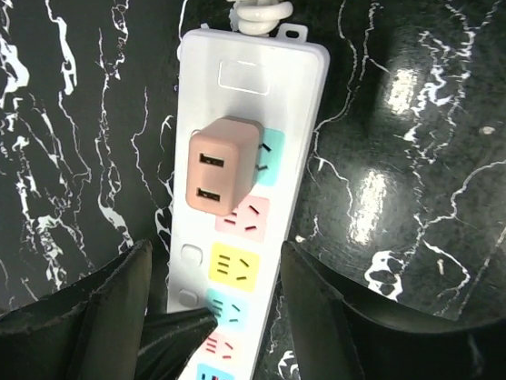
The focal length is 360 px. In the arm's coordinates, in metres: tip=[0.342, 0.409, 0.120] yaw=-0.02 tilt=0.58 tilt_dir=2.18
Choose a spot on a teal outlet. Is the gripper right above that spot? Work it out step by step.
Teal outlet: pixel (272, 139)
Where the gripper would land: (261, 189)
Error right in the image ≈ 0.005 m
Error up in the image ≈ 0.031 m
Image right, in the arm's axes = (cos(yaw), sin(yaw)) = (cos(-0.02), sin(-0.02)) = (1.000, -0.020)
Image up, in the arm's axes = (-sin(yaw), cos(yaw)) = (0.020, 1.000)
Move = error right × image right + error up × image up = 0.005 × (1.000, -0.020) + 0.031 × (0.020, 1.000) = (0.006, 0.031) m
New position = tip + move = (0.342, 0.409) + (0.006, 0.031) = (0.348, 0.440) m
Length of the move = √(0.006² + 0.031²) = 0.032 m
Lined up (within 0.02 m)? 0.032 ≥ 0.02, so no
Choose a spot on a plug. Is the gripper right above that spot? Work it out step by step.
Plug: pixel (224, 148)
Where the gripper would land: (261, 189)
Error right in the image ≈ -0.006 m
Error up in the image ≈ 0.036 m
Image right, in the arm's axes = (cos(yaw), sin(yaw)) = (cos(-0.02), sin(-0.02)) = (1.000, -0.020)
Image up, in the arm's axes = (-sin(yaw), cos(yaw)) = (0.020, 1.000)
Move = error right × image right + error up × image up = -0.006 × (1.000, -0.020) + 0.036 × (0.020, 1.000) = (-0.005, 0.036) m
New position = tip + move = (0.342, 0.409) + (-0.005, 0.036) = (0.337, 0.445) m
Length of the move = √((-0.005)² + 0.036²) = 0.036 m
Lined up (within 0.02 m)? 0.036 ≥ 0.02, so no
